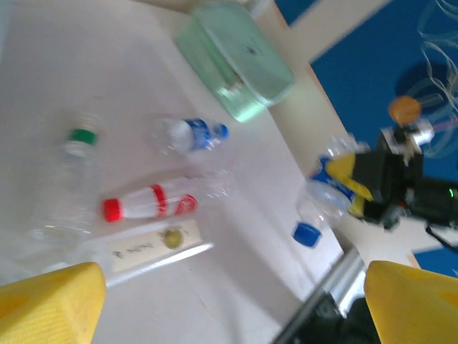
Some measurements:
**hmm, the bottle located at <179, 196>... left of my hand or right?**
left

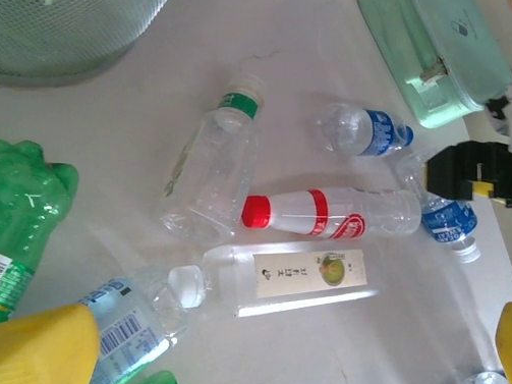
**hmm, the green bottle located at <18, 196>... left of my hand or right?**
left

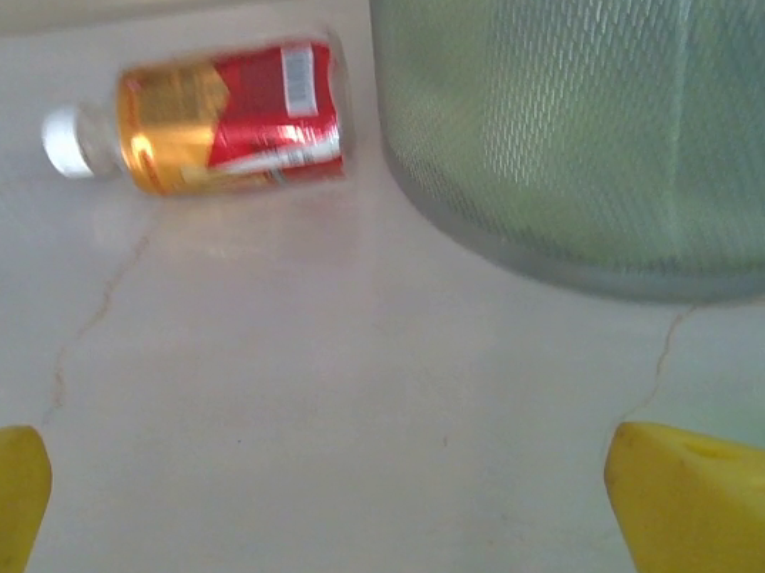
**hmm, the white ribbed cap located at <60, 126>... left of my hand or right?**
left

